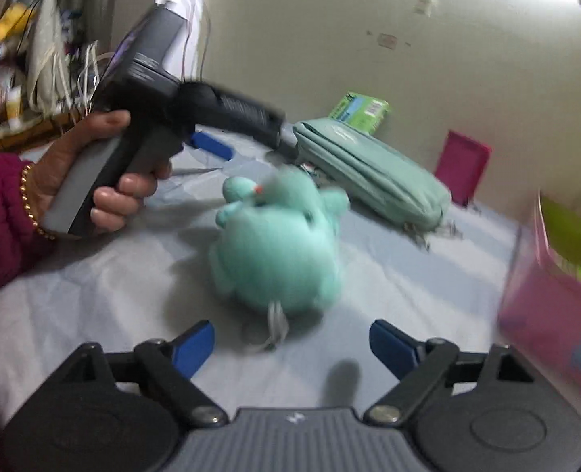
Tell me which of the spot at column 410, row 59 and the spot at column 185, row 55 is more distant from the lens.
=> the spot at column 185, row 55
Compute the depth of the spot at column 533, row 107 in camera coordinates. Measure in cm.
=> 29.3 centimetres
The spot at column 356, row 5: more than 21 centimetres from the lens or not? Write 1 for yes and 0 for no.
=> 1
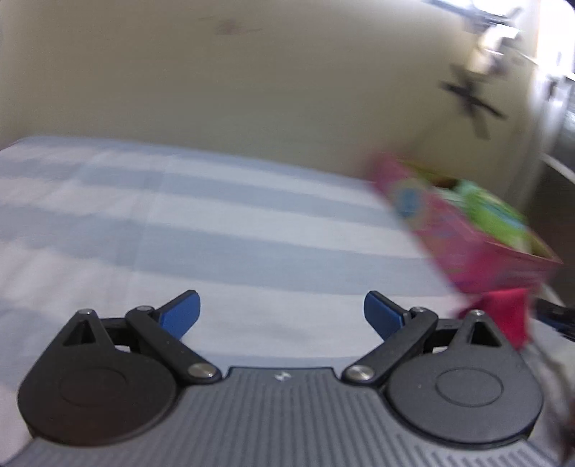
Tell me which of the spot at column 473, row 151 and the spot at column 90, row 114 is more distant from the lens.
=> the spot at column 473, row 151
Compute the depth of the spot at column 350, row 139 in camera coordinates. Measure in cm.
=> 45.8 centimetres
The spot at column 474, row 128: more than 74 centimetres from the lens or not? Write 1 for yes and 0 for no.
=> 0
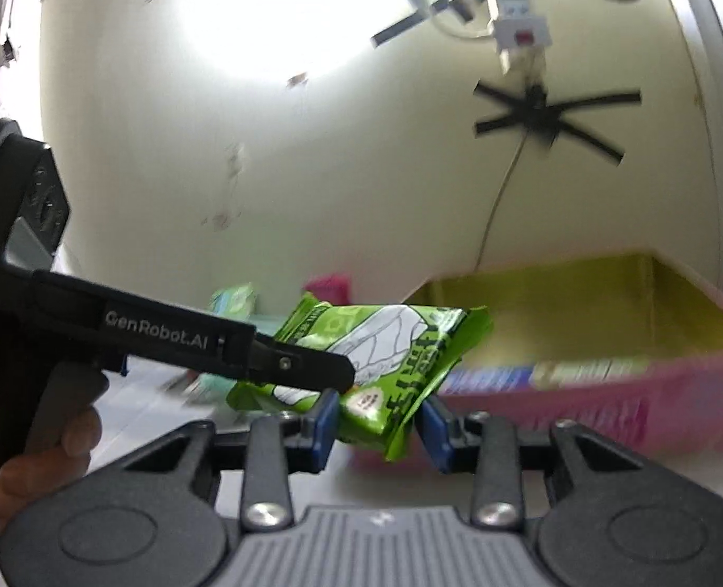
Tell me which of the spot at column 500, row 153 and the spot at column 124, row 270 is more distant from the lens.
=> the spot at column 124, row 270
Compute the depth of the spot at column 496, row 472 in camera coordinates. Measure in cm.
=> 6.8 centimetres
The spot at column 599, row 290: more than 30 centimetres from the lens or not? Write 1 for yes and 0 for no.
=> 1
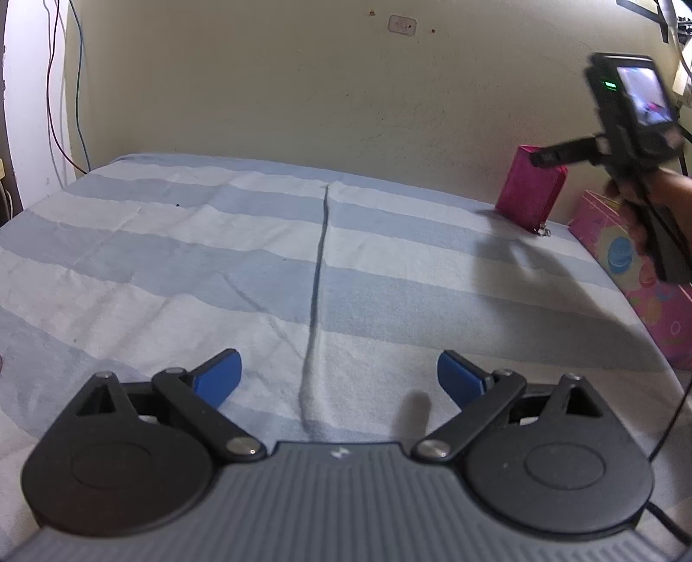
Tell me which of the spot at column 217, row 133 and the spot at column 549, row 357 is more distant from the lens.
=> the spot at column 217, row 133
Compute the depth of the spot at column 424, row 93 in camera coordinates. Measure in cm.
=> 34.8 centimetres
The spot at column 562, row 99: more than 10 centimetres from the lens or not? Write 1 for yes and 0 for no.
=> 1
